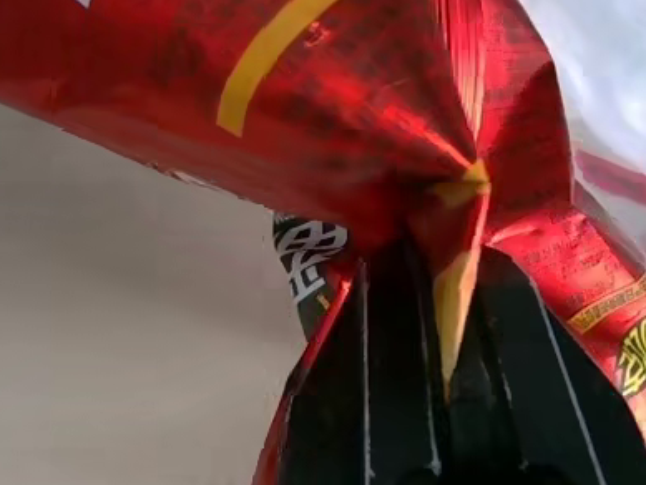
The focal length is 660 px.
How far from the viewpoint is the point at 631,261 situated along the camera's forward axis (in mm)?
105

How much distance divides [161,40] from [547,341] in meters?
0.053

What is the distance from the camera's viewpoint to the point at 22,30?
0.081 m

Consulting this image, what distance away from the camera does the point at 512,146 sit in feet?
0.300

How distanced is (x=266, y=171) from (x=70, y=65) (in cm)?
2.7

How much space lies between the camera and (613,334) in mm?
103

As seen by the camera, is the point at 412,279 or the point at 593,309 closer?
the point at 412,279

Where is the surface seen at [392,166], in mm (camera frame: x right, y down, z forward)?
(8, -8, 70)

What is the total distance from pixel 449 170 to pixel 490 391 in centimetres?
2.3

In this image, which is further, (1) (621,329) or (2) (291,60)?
(1) (621,329)

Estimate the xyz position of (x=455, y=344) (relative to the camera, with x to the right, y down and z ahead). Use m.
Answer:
(0.013, 0.010, 0.065)

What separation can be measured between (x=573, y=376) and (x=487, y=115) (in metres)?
0.039

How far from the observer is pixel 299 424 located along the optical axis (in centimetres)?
6.2

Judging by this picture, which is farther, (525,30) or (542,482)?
(525,30)

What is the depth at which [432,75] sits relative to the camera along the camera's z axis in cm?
7.0

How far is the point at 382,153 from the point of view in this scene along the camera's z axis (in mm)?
69

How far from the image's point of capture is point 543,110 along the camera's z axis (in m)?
0.091

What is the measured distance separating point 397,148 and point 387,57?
0.010 m

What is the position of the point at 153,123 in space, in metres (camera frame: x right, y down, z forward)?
(-0.020, -0.014, 0.077)

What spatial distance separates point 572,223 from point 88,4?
0.073 meters

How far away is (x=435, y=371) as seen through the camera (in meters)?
0.064
